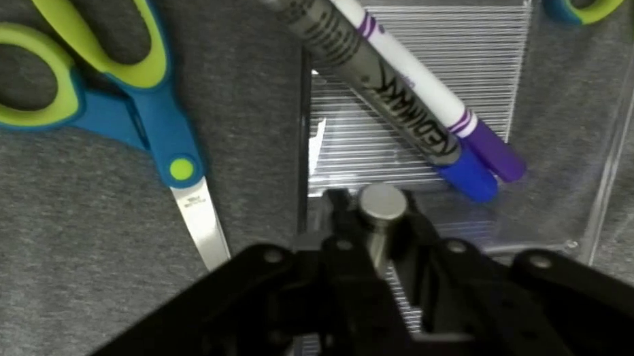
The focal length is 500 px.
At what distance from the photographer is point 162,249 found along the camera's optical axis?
238 mm

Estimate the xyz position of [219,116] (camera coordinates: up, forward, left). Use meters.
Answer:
(0.028, 0.221, 0.044)

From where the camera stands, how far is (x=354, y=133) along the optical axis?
0.238 meters

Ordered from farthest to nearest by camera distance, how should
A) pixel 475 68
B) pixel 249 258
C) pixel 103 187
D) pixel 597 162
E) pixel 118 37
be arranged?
pixel 597 162, pixel 475 68, pixel 103 187, pixel 118 37, pixel 249 258

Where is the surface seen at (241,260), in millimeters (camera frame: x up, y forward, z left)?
(-20, 118, 18)

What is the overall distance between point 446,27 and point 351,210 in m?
0.118

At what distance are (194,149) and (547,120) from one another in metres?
0.177

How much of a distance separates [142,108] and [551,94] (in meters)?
0.197

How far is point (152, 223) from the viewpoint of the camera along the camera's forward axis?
23.2 centimetres

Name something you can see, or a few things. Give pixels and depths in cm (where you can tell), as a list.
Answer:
- loose blue marker (373, 81): 16.7 cm
- silver-ended marker (383, 204): 15.7 cm
- clear container (475, 47)

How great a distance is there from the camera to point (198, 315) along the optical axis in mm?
97

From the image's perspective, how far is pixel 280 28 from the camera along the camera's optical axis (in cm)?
21.4

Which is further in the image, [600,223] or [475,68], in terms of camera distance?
[600,223]

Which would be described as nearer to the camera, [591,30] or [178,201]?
[178,201]

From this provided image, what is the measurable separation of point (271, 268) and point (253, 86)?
12.3 cm

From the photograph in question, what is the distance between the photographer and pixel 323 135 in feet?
0.769

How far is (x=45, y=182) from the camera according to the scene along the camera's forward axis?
212 mm

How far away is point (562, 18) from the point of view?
0.238 metres
